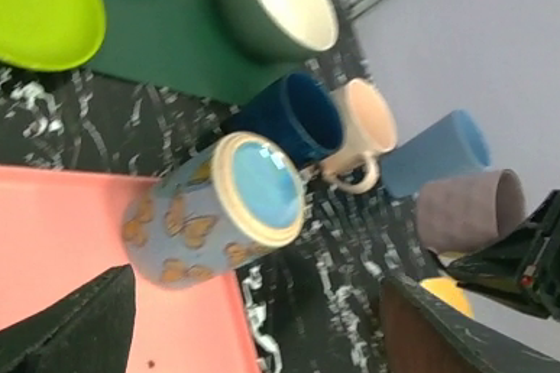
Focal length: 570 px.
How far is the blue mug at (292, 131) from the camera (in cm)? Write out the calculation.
Real span ≈ 8.4 cm
Edges: (260, 92), (318, 161)
Span in pixels = √((318 - 260)² + (161 - 92)²) = 90 px
Depth = focal length × real span / span in pixels = 570 × 8.4 / 90 = 53.2 cm
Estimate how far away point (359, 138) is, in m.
0.58
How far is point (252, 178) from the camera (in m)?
0.37
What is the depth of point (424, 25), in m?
0.90
